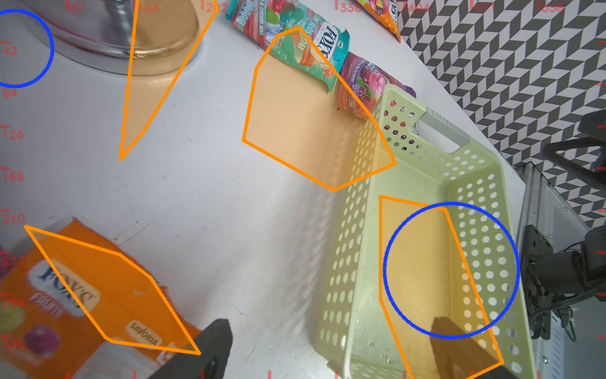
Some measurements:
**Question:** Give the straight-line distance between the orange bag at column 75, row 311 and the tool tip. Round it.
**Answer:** roughly 16 centimetres

